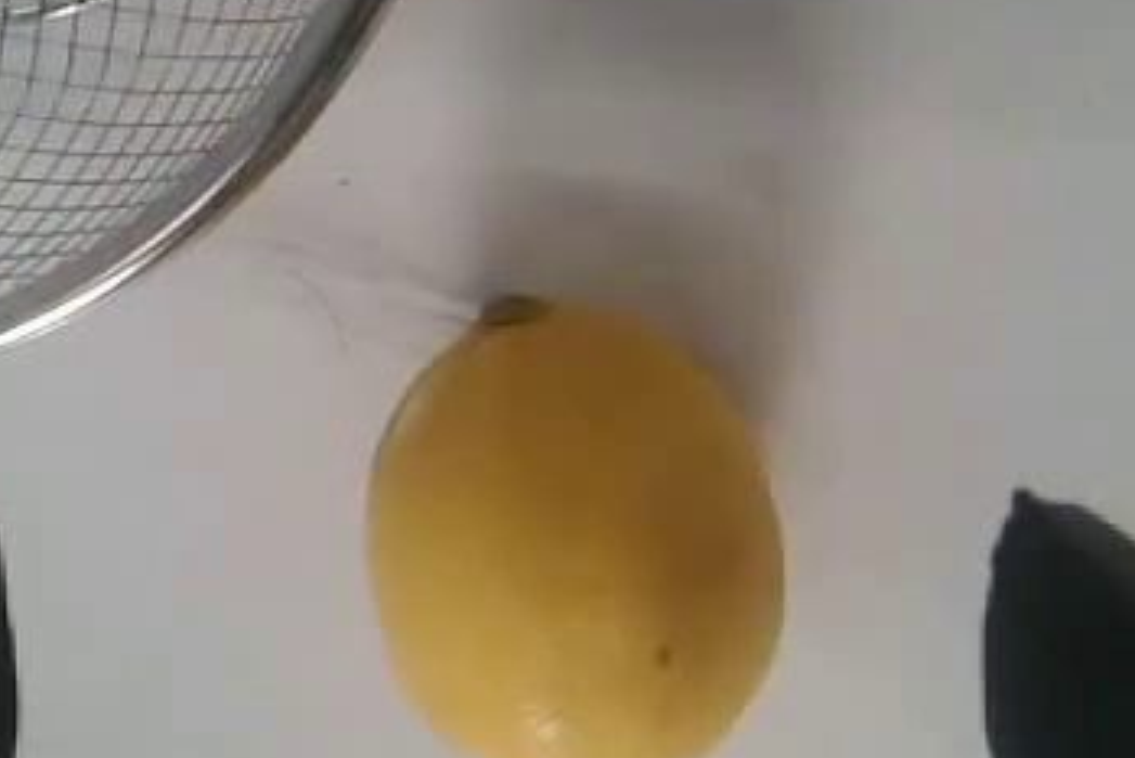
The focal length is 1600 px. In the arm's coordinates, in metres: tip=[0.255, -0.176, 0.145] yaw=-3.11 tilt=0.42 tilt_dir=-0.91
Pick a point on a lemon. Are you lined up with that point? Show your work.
Lemon: at (574, 531)
Spot straight below the gripper: (675, 419)
Gap right in the image ≈ -0.012 m
Gap up in the image ≈ -0.014 m
Image right, in the arm's axes = (cos(yaw), sin(yaw)) = (cos(-3.11), sin(-3.11)) = (-1.000, -0.032)
Image up, in the arm's axes = (-sin(yaw), cos(yaw)) = (0.032, -1.000)
Move = gap right × image right + gap up × image up = -0.012 × (-1.000, -0.032) + (-0.014) × (0.032, -1.000) = (0.012, 0.014) m
New position = tip + move = (0.255, -0.176) + (0.012, 0.014) = (0.267, -0.162) m
Distance to move = √(0.012² + 0.014²) = 0.018 m
Lined up (within 0.02 m)? 0.018 < 0.02, so yes
